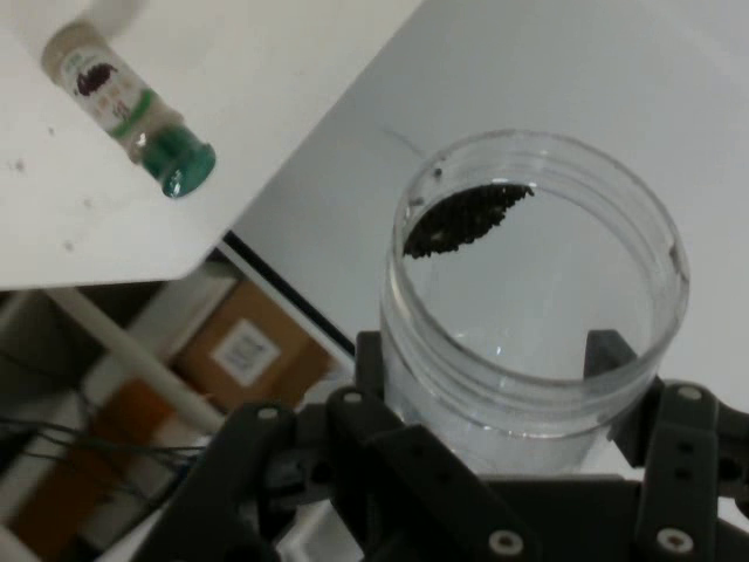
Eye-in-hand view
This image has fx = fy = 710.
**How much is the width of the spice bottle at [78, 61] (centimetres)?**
I'd say 3 cm.

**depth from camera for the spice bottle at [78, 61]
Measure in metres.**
Roughly 0.39 m.

